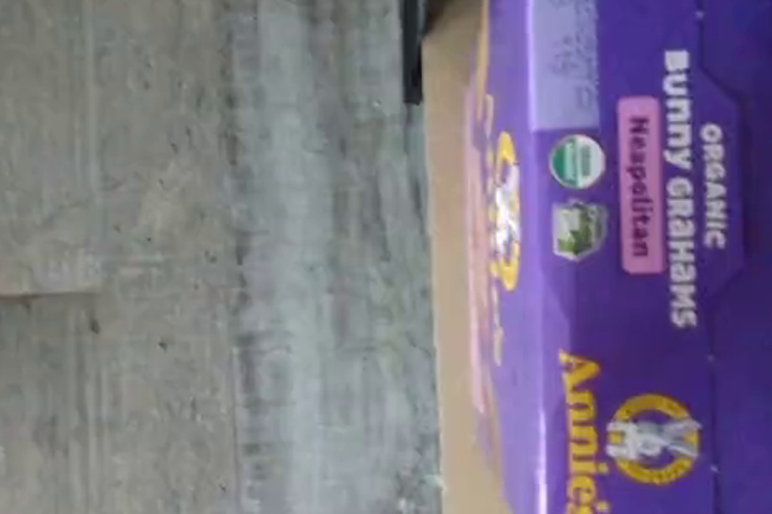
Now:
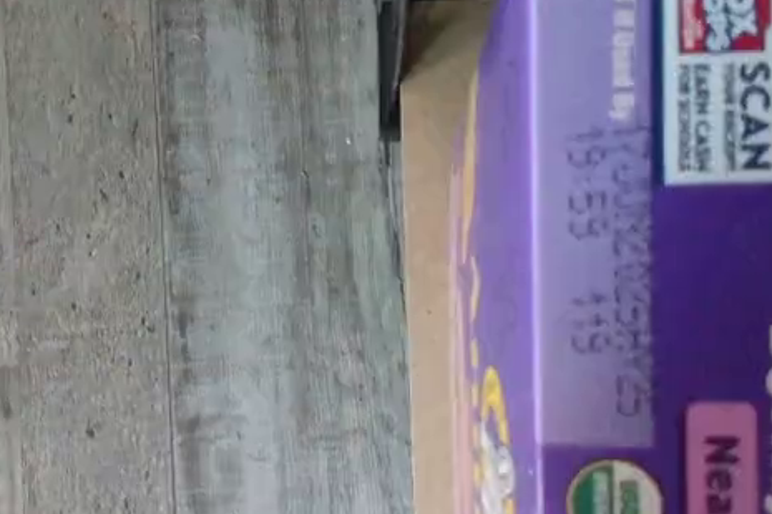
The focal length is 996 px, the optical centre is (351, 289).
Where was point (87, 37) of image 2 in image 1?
[161, 19]
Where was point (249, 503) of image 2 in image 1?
[296, 404]
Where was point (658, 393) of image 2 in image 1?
[601, 94]
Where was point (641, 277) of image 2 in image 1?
[591, 26]
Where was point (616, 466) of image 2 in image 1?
[578, 139]
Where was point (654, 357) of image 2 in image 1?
[599, 73]
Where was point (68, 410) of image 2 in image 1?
[145, 326]
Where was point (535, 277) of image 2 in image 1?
[529, 31]
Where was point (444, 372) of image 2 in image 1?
[461, 267]
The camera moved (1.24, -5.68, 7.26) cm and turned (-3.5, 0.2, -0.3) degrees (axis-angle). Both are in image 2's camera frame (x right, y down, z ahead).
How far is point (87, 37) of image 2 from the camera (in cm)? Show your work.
Same point in image 1: (161, 19)
Lens distortion: small
With the camera's turn undone = (161, 19) rotated by (3.5, -0.2, 0.3) degrees = (155, -49)
Shift in y = -49 − 37 = -86 px
Pixels from centre = -49 − 289 = -338 px
Depth = (focal length × move down − pixels from centre × move ahead) / shift = (996 × (-5.68) − (-338) × 7.26) / (-86) = (-5657.28 − (-2453.88)) / (-86) = -3203.4 / (-86) = 37.2 cm
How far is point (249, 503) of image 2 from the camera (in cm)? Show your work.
Same point in image 1: (296, 404)
Lens distortion: small
With the camera's turn undone = (296, 404) rotated by (3.5, -0.2, 0.3) degrees = (292, 342)
Shift in y = 342 − 503 = -161 px
Pixels from centre = 342 − 289 = 53 px
Depth = (focal length × move down − pixels from centre × move ahead) / shift = (996 × (-5.68) − 53 × 7.26) / (-161) = (-5657.28 − 384.78) / (-161) = -6042.06 / (-161) = 37.5 cm
